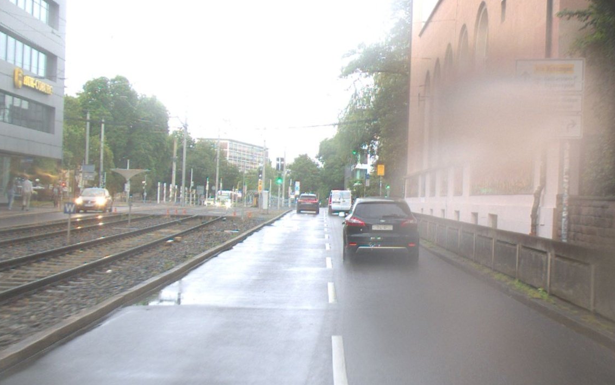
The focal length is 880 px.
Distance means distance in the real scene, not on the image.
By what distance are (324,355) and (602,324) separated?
342 centimetres

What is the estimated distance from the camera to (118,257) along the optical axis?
22.0 m

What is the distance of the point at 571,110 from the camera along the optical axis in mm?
18237

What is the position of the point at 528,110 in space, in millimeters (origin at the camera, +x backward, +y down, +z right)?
(-18654, -1691, 4773)

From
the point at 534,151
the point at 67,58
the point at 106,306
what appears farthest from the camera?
the point at 67,58

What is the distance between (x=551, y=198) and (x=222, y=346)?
1358 cm

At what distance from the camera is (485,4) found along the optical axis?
30.8 meters

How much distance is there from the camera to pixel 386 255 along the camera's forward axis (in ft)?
67.0

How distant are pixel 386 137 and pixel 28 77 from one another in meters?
26.5

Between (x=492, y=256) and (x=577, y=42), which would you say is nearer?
(x=492, y=256)

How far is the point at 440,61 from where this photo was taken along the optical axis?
141 feet

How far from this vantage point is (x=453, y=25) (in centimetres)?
3866

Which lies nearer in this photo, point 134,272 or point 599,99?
point 134,272

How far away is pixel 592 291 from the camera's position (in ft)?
35.7

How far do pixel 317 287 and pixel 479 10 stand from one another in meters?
19.9

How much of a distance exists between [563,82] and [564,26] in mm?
2805

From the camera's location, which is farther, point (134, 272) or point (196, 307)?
point (134, 272)

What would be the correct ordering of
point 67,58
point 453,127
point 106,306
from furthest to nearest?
point 67,58, point 453,127, point 106,306

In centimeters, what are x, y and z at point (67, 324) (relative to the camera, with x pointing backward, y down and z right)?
(-962, 133, -252)

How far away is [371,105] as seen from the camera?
77913 millimetres

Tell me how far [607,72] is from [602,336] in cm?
968

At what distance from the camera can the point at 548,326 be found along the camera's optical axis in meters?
10.4

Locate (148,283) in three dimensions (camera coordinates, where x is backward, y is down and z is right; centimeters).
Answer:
(-1418, 137, -249)
